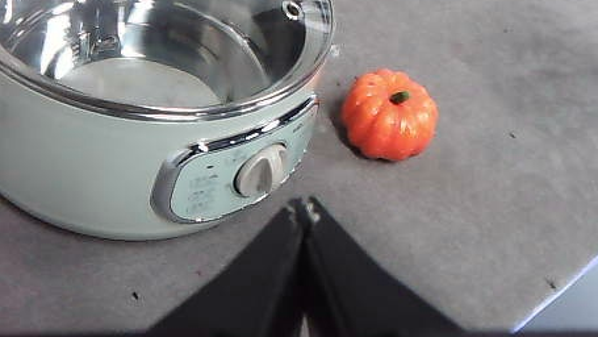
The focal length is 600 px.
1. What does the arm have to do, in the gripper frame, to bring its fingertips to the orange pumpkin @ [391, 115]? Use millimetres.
Go 73 millimetres right, 114 millimetres down and 340 millimetres forward.
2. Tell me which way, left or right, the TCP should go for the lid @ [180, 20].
Left, no doubt.
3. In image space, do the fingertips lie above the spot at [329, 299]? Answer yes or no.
Yes.
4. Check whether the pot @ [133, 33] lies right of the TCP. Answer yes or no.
no
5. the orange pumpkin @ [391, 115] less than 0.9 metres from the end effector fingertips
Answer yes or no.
yes
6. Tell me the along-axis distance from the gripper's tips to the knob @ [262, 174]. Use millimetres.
206 millimetres.
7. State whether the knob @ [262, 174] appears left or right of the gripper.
Should be left.
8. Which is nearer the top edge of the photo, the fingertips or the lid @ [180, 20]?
The lid @ [180, 20] is nearer the top of the photo than the fingertips.
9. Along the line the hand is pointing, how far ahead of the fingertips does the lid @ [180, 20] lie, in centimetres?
36 centimetres more.
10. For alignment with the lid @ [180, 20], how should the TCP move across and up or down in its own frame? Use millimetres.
The in-plane displacement from the gripper axis to the lid @ [180, 20] amounts to 100 millimetres left and 41 millimetres down.
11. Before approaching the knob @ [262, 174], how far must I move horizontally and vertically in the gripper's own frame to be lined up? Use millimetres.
In the end effector's frame, pointing the fingers straight at the knob @ [262, 174] calls for a shift of 24 millimetres left and 98 millimetres down.
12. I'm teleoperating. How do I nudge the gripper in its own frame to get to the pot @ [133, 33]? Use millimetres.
In the end effector's own frame, reaching the pot @ [133, 33] takes a move of 140 millimetres left, 52 millimetres down and 366 millimetres forward.
